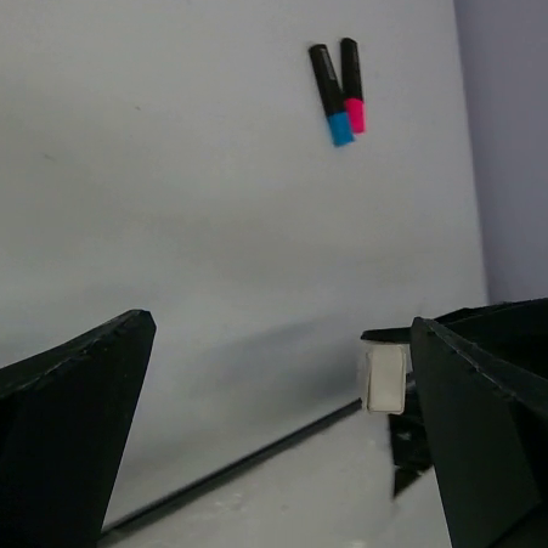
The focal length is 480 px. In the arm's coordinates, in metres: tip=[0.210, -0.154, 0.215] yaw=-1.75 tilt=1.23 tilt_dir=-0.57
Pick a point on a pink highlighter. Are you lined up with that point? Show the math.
Pink highlighter: at (352, 86)
Going straight down, the gripper lands at: (43, 335)
Offset right in the image ≈ 0.286 m
Offset up in the image ≈ 0.282 m
Image right, in the arm's axes = (cos(yaw), sin(yaw)) = (cos(-1.75), sin(-1.75)) = (-0.178, -0.984)
Image up, in the arm's axes = (-sin(yaw), cos(yaw)) = (0.984, -0.178)
Move = offset right × image right + offset up × image up = 0.286 × (-0.178, -0.984) + 0.282 × (0.984, -0.178) = (0.227, -0.332) m
Target = tip + move = (0.210, -0.154) + (0.227, -0.332) = (0.437, -0.486) m
Length of the move = √(0.227² + (-0.332)²) = 0.402 m
Lined up (within 0.02 m)? 0.402 ≥ 0.02, so no
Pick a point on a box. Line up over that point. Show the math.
Box: at (385, 378)
Going straight down, the gripper lands at: (43, 335)
Offset right in the image ≈ 0.081 m
Offset up in the image ≈ -0.020 m
Image right, in the arm's axes = (cos(yaw), sin(yaw)) = (cos(-1.75), sin(-1.75)) = (-0.178, -0.984)
Image up, in the arm's axes = (-sin(yaw), cos(yaw)) = (0.984, -0.178)
Move = offset right × image right + offset up × image up = 0.081 × (-0.178, -0.984) + (-0.020) × (0.984, -0.178) = (-0.034, -0.076) m
Target = tip + move = (0.210, -0.154) + (-0.034, -0.076) = (0.176, -0.230) m
Length of the move = √((-0.034)² + (-0.076)²) = 0.083 m
Lined up before the move (within 0.02 m)? 0.083 ≥ 0.02, so no
